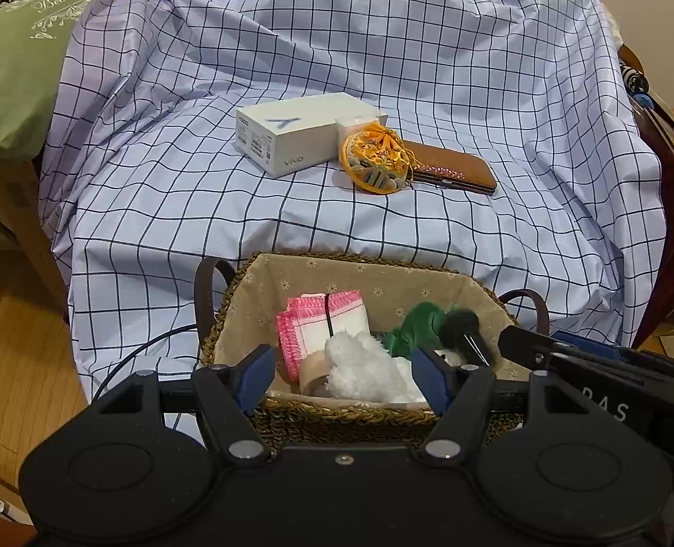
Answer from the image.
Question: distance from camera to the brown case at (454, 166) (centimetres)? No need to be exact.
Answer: About 40 cm from the camera.

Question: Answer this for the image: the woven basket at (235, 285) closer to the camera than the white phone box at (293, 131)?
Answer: yep

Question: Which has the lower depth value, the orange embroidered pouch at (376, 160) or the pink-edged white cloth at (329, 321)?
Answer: The pink-edged white cloth, I think.

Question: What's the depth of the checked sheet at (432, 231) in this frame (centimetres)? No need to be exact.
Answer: Roughly 33 cm.

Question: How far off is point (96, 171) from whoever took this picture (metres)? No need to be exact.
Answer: Roughly 0.33 m.

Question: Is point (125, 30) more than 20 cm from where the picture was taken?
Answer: yep

